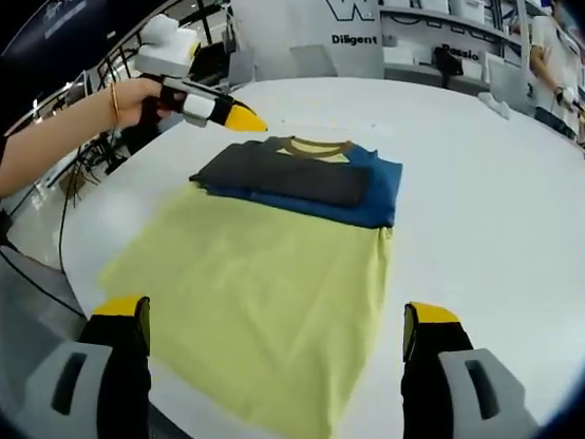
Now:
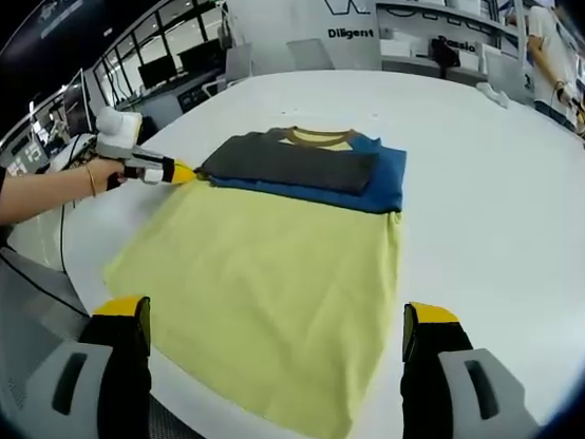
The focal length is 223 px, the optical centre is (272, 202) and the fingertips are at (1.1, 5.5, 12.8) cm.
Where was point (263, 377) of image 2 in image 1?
[250, 383]
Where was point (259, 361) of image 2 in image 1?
[247, 368]
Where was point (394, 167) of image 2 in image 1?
[389, 181]
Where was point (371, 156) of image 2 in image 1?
[366, 169]
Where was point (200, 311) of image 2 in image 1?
[192, 318]
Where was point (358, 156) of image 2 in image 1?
[354, 169]
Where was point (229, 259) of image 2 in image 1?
[222, 267]
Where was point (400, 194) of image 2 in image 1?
[393, 209]
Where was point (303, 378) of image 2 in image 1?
[288, 386]
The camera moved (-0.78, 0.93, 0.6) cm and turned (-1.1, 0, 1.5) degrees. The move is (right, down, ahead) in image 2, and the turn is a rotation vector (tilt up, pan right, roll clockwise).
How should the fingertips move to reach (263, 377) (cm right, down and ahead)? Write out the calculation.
Match in image 1: (250, 383)
Lens distortion: too large to triangulate
Estimated depth ≈ 14.2 cm
Right of the camera ≈ -0.7 cm
Down from the camera ≈ 14.4 cm
Offset = (right, down, depth) − fingertips = (-0.7, 14.4, 14.2) − (1.1, 5.5, 12.8) = (-1.8, 8.9, 1.4) cm
Would closing now pinch that exact spot? no
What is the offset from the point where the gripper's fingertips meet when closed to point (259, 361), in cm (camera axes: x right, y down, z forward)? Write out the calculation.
Match in image 1: (247, 368)
Lens distortion: too large to triangulate
Estimated depth ≈ 15.3 cm
Right of the camera ≈ -1.1 cm
Down from the camera ≈ 13.5 cm
Offset = (right, down, depth) − fingertips = (-1.1, 13.5, 15.3) − (1.1, 5.5, 12.8) = (-2.2, 8.0, 2.5) cm
Would closing now pinch that exact spot? no
